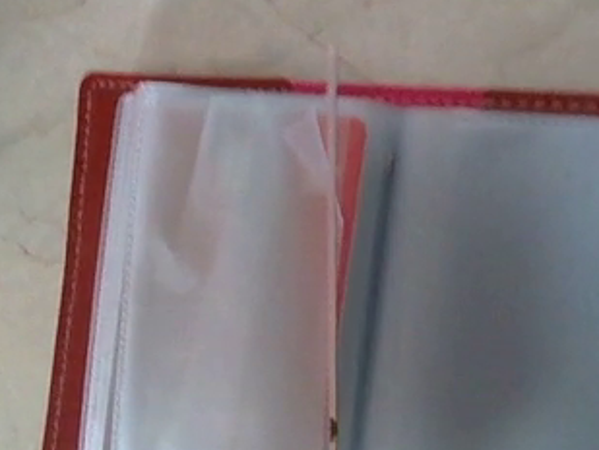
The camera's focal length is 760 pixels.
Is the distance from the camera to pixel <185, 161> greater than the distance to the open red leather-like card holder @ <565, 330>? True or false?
true
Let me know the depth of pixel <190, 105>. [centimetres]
about 17.0 cm
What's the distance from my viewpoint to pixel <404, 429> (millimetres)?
about 147 mm
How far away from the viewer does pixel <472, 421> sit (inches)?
about 5.6 in
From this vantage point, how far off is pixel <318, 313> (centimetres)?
about 14.9 cm
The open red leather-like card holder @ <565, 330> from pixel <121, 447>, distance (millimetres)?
about 101 mm
